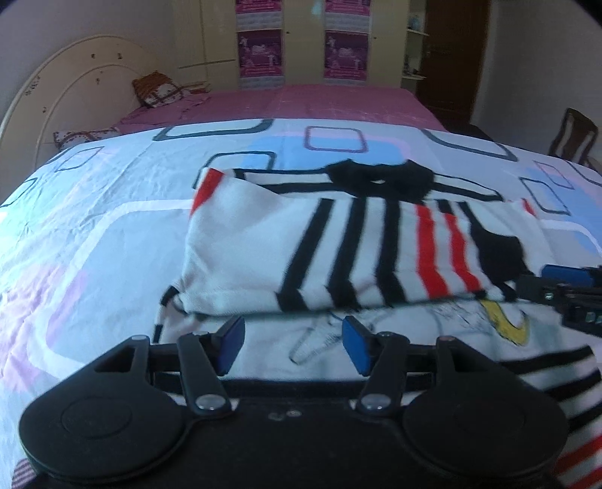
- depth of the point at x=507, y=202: 0.327 metres
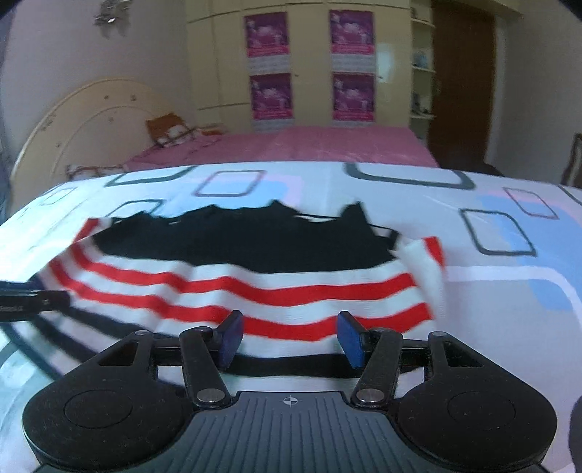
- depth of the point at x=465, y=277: 0.234 metres
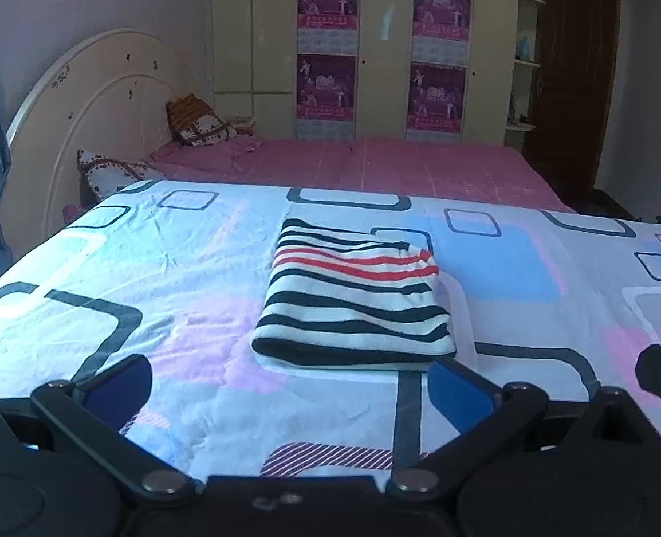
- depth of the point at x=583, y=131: 3.061 metres
